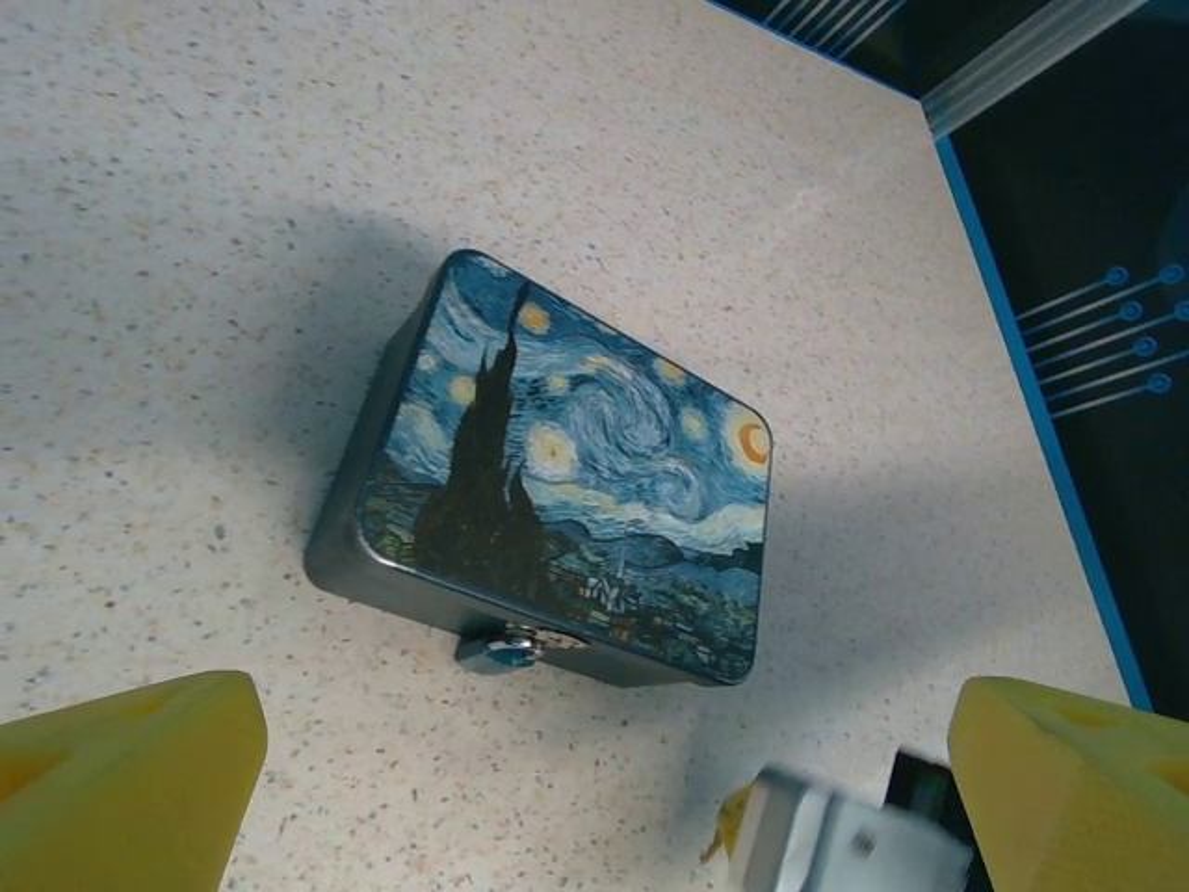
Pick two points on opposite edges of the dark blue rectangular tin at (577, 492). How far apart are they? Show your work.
Real span: about 15.2 cm
Endpoints: (481, 671), (653, 352)
Span in pixels = sqrt((653 - 481)^2 + (671 - 352)^2) = 362 px
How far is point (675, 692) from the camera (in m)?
0.36
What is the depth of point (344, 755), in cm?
26.9
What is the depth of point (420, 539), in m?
0.23
